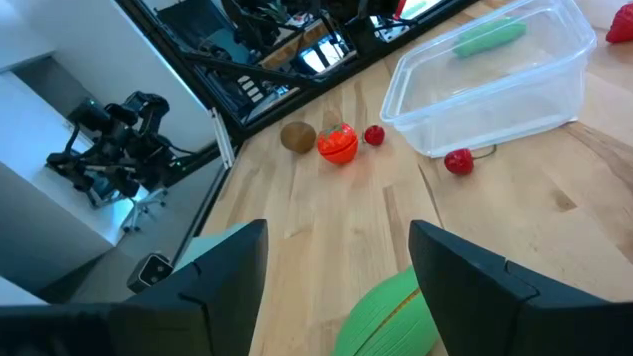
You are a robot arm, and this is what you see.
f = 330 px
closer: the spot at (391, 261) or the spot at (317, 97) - the spot at (391, 261)
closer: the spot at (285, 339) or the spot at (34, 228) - the spot at (285, 339)
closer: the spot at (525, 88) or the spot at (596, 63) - the spot at (525, 88)
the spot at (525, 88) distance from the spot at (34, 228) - 3.904 meters
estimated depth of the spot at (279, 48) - 1.770 meters
